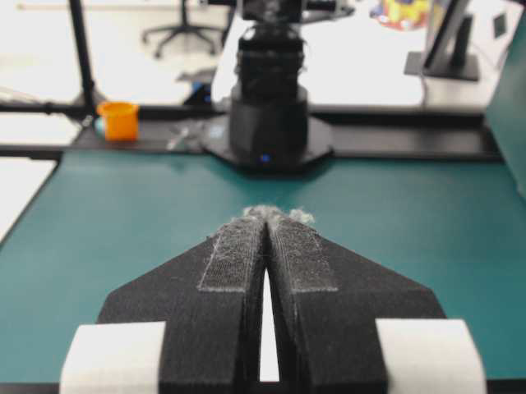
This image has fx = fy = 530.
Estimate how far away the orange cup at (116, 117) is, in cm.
86.1
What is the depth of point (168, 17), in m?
3.758
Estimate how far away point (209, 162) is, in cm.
79.5
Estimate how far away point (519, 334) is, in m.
0.077
